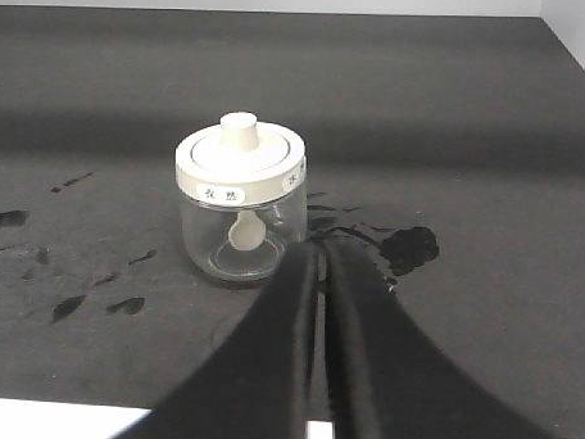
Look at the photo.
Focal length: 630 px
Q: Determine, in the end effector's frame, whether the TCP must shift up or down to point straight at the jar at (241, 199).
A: down
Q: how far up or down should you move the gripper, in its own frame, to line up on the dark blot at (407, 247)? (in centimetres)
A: 15.9 centimetres down
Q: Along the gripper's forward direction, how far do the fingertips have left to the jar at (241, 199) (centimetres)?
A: about 21.8 centimetres
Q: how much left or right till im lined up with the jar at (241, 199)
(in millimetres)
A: 45 millimetres to the left
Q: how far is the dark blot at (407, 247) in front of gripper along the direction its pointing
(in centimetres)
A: about 27.4 centimetres
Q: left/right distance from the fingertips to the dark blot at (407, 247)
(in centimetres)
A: 5.9 centimetres to the right
